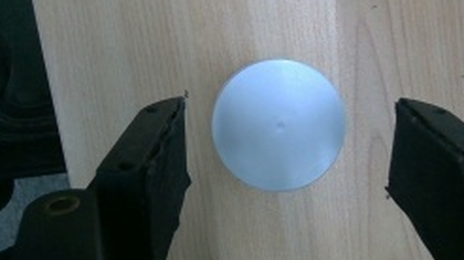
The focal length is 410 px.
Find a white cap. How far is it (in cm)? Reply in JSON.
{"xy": [278, 113], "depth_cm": 12.5}
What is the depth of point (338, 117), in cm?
12.5
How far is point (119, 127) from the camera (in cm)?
17.4
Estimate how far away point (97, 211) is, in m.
0.066
